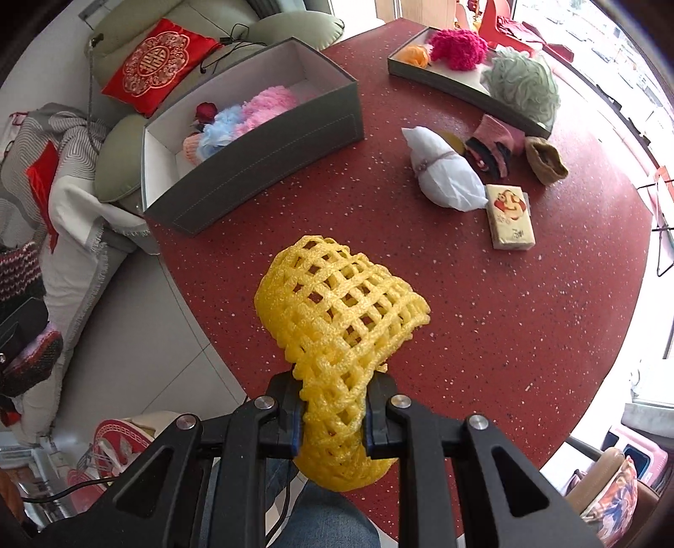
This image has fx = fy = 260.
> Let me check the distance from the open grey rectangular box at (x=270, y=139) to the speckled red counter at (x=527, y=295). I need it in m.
0.336 m
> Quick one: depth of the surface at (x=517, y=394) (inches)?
8.6 in
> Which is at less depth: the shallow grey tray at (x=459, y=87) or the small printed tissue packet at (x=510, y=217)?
the small printed tissue packet
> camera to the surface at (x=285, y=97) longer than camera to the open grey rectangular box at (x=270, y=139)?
yes
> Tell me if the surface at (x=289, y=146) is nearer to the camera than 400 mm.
yes
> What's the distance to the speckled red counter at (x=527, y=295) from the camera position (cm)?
23.6 cm
